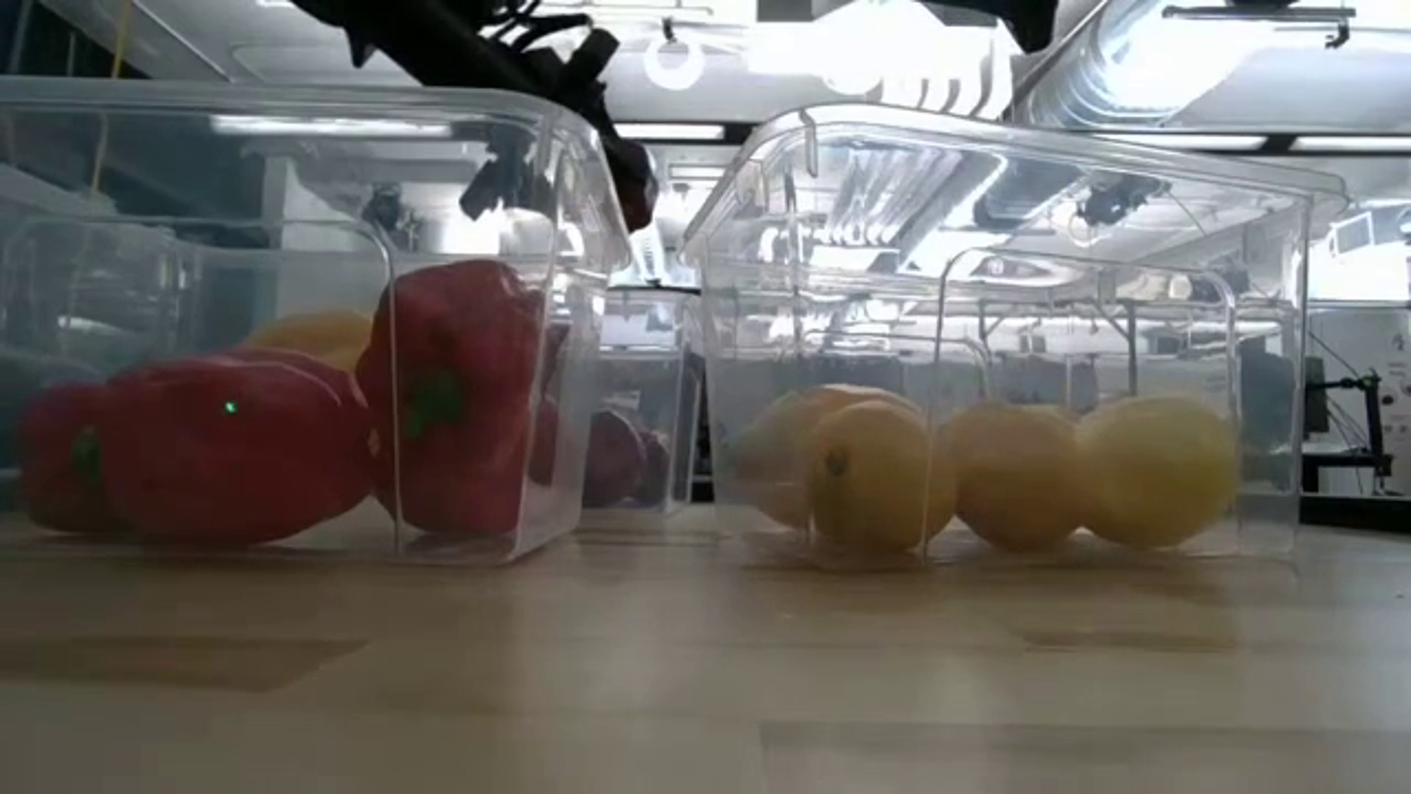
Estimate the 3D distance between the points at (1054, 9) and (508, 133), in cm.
39.8
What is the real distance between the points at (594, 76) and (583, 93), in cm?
1.6
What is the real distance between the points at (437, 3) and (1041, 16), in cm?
42.1
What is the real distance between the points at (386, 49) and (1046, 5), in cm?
46.0
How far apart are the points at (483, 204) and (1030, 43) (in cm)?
42.8
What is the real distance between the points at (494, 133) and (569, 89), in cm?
7.4
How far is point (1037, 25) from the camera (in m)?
0.51
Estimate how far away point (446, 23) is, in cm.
50.2
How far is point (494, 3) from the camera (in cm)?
53.4
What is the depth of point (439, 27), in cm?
50.0
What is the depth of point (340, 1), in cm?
49.5
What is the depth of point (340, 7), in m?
0.50
